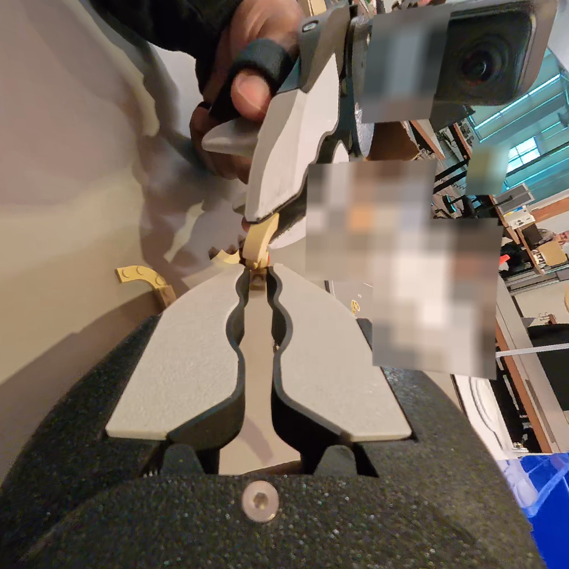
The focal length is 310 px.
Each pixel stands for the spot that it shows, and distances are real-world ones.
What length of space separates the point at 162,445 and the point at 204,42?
0.787ft

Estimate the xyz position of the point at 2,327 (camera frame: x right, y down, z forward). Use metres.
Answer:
(-0.114, 0.017, 0.113)

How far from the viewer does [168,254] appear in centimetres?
18.3

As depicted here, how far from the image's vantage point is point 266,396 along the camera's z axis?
0.650 feet

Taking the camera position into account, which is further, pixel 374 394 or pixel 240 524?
pixel 374 394

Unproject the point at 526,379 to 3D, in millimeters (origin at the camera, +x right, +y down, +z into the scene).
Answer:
(1085, 435, 1493)

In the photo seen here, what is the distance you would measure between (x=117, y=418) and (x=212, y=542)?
0.033 metres

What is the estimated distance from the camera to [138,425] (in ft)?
0.202

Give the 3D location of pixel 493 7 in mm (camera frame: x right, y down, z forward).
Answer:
(94, -126, 152)

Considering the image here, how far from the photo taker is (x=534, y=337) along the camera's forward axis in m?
2.779

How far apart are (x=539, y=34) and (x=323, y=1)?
0.367 m

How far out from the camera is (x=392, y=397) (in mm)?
74

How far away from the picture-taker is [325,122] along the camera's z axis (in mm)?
147

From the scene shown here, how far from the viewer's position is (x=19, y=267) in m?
0.124

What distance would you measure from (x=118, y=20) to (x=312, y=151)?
21.2 cm

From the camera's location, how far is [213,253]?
0.690 feet

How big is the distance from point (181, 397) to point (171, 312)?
33 millimetres

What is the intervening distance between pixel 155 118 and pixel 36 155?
0.096 metres

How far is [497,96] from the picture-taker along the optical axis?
0.559 feet
